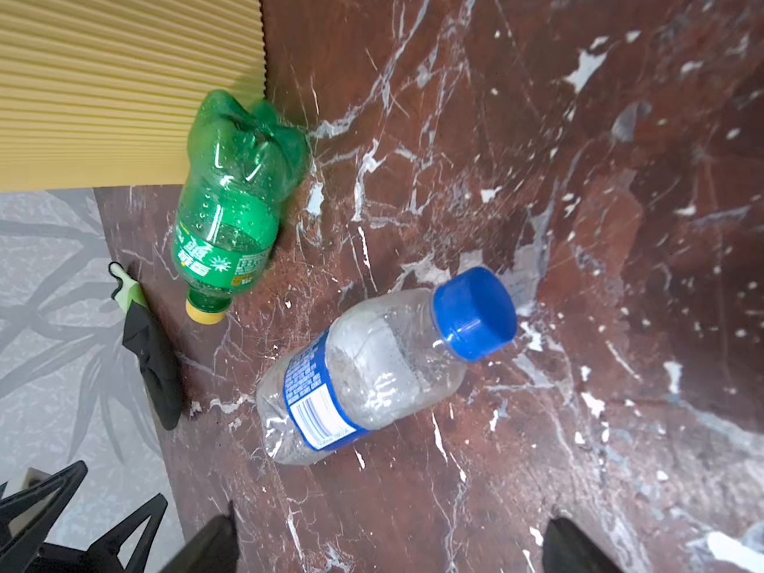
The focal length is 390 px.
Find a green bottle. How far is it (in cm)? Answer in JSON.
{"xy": [250, 155], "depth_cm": 20.5}
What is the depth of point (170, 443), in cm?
57.7
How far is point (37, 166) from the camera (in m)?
0.210
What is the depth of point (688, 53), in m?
0.112
